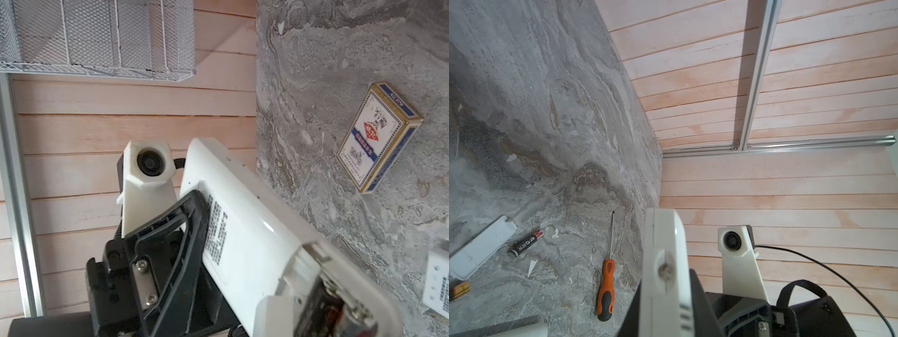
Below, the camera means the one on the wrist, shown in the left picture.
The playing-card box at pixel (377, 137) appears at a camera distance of 29.6 centimetres.
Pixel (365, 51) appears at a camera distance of 33.4 centimetres.
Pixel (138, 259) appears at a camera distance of 19.1 centimetres.
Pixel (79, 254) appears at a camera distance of 62.7 centimetres.
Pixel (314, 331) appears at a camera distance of 9.4 centimetres.
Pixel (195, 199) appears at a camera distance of 15.1 centimetres.
